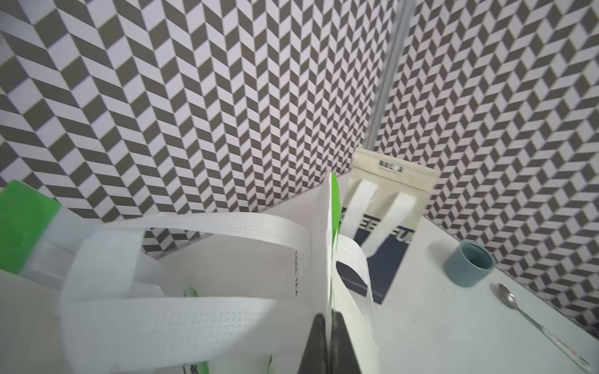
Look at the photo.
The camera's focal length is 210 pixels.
the spoon at (507, 294) range from camera ... 455 millimeters
the point at (239, 61) to the spoon at (507, 294) straight line ... 697 millimeters
distance between the point at (121, 99) and the point at (464, 141) ... 699 millimeters
camera range to the point at (499, 82) ... 453 millimeters
true distance the point at (300, 59) to the point at (387, 258) ... 405 millimeters
the point at (239, 61) z distance from camera ... 364 millimeters
